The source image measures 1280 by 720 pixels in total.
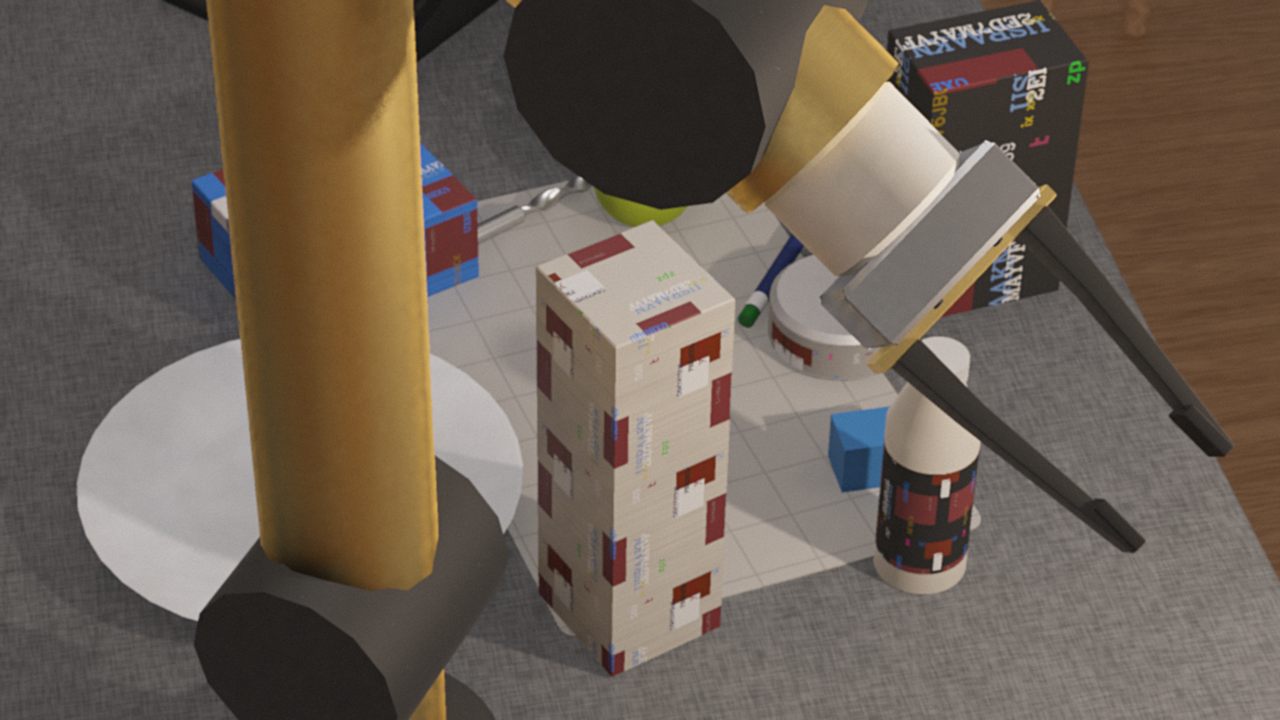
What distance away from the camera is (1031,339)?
1.874m

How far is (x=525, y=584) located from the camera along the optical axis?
1.712m

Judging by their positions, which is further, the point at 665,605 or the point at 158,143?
the point at 158,143

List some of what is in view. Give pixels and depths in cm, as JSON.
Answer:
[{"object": "bottle", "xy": [926, 487], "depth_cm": 165.8}, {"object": "pen", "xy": [767, 282], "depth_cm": 189.3}]

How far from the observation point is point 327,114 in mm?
1264

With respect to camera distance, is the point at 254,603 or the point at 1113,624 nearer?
the point at 254,603

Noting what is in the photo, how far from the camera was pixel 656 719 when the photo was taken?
1.639 metres

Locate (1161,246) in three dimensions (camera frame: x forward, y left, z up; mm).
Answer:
(3335, -553, 120)

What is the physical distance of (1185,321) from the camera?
324.2cm

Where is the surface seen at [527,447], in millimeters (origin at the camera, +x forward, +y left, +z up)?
(1794, 64, -50)

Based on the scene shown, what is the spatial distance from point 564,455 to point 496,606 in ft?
0.427

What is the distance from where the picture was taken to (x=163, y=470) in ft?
5.793

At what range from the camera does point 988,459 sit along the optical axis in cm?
179.4

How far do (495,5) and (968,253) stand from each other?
0.968 m

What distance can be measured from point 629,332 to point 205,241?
0.462 m

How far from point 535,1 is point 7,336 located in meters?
0.776

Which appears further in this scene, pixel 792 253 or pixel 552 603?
pixel 792 253

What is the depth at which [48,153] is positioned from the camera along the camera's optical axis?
199.7 centimetres
